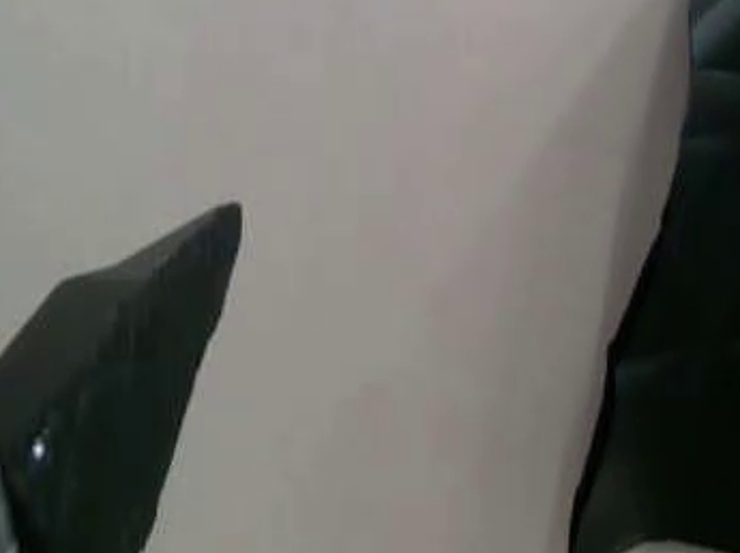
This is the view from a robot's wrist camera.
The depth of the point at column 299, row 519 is 46.7 cm.
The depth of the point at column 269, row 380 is 44.0 cm.
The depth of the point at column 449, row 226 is 40.5 cm.
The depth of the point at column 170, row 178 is 41.0 cm.
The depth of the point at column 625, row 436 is 38.1 cm.
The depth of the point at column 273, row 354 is 43.5 cm.
